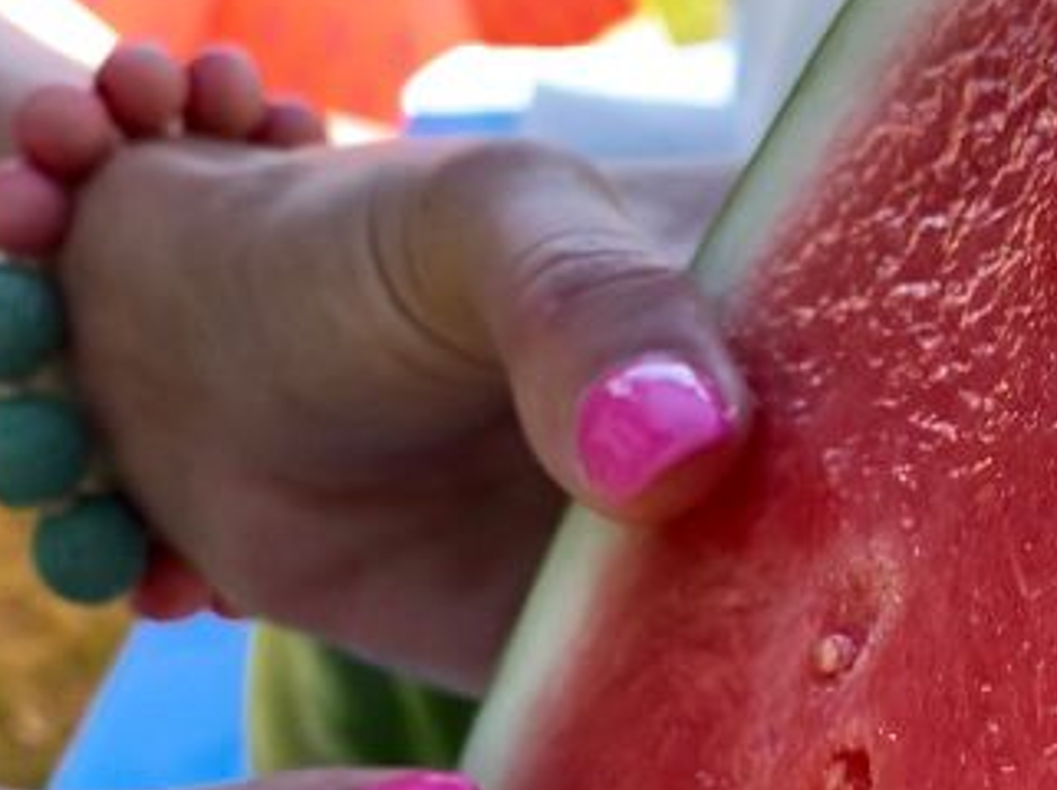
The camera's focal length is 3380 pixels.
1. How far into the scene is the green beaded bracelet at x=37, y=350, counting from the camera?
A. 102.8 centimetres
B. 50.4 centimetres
B.
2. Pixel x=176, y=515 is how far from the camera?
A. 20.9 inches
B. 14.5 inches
A.
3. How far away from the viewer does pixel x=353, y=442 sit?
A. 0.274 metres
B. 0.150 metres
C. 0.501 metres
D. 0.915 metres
C.
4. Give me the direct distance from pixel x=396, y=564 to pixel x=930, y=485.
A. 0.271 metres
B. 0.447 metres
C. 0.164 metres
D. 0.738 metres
C.
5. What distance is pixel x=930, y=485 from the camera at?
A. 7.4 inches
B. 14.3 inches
B.
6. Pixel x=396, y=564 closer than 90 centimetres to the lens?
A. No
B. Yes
B.
